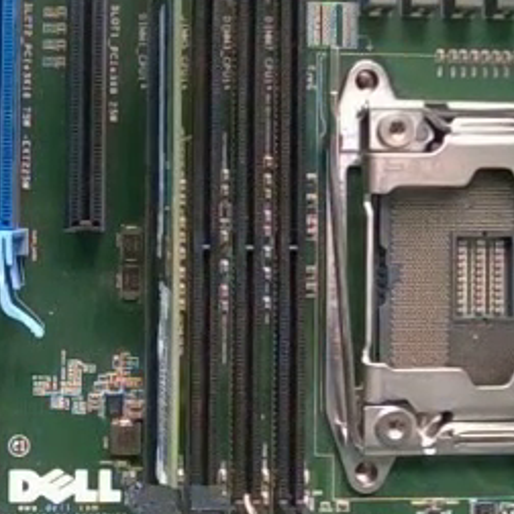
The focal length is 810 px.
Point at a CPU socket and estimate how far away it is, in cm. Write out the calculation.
Pixel: (484, 272)
Endpoints: (480, 104), (487, 453)
Span in the image = sqrt((487 - 480)**2 + (453 - 104)**2) = 349 px
Physical span ~ 8.4 cm
Depth = focal length * physical span / span in the image = 810 * 8.4 / 349 = 19.5 cm
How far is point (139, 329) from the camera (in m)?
0.19
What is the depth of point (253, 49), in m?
0.19
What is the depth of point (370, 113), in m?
0.19
